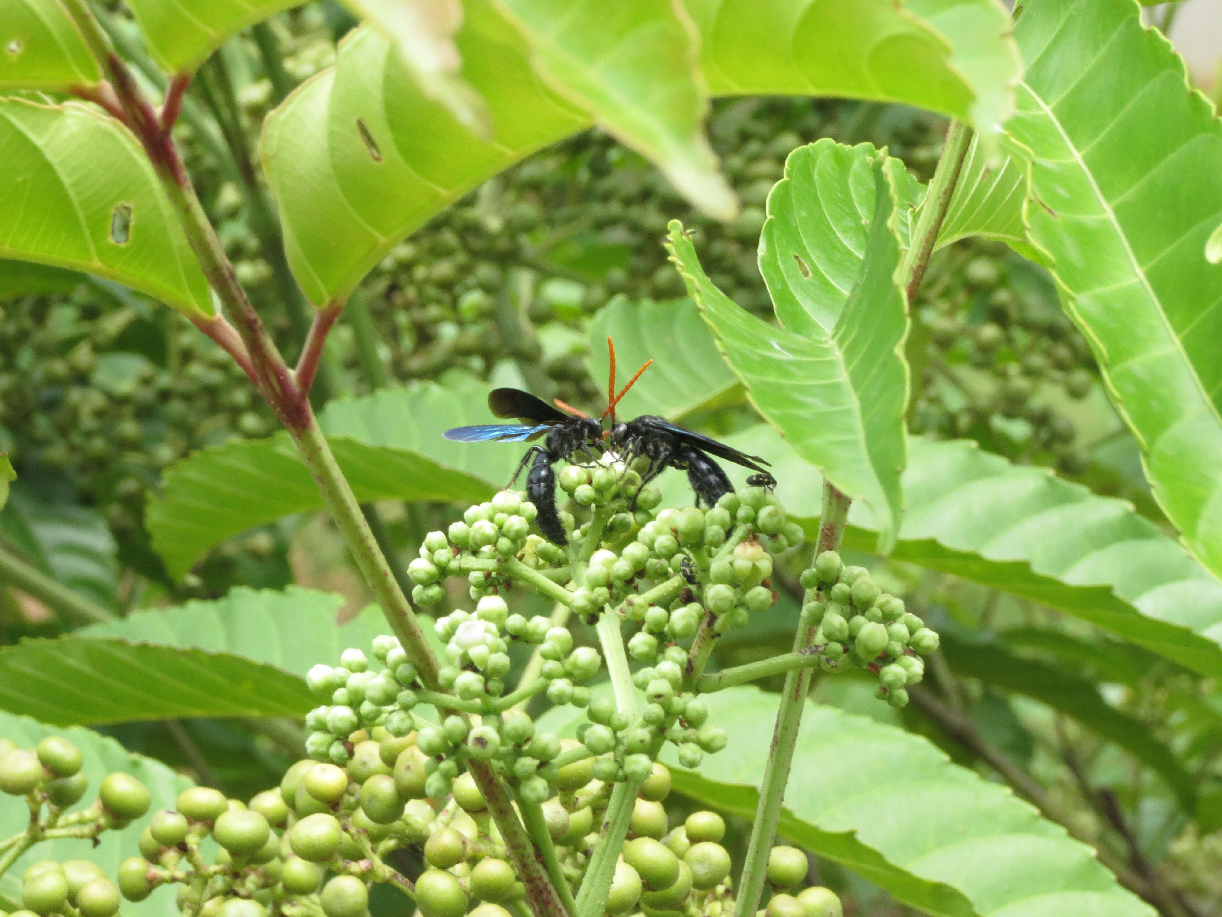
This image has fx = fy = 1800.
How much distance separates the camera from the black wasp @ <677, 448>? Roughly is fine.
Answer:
9 in.
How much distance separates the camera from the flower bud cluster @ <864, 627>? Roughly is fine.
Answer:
7 in.
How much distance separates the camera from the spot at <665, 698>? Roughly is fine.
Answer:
7 in.
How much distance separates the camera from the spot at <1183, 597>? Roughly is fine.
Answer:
11 in.
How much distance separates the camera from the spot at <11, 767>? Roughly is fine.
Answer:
9 in.
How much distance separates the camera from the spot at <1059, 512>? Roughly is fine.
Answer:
12 in.
